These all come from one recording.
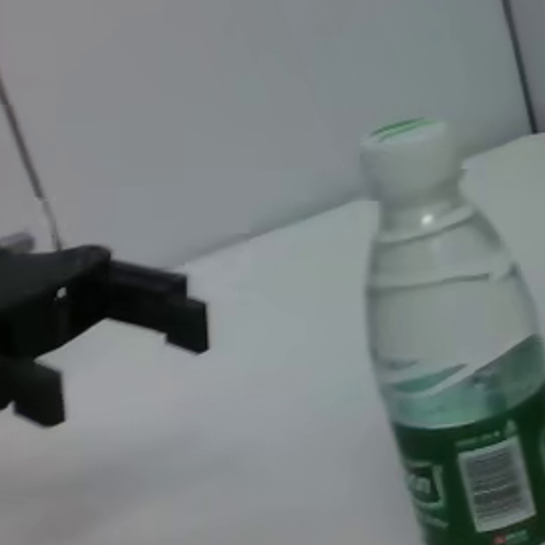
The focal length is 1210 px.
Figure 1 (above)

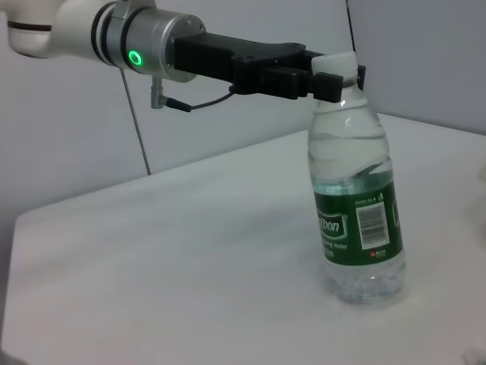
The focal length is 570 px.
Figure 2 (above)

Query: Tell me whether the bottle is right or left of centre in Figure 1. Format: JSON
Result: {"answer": "right"}
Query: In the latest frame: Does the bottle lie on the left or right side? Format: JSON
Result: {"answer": "right"}
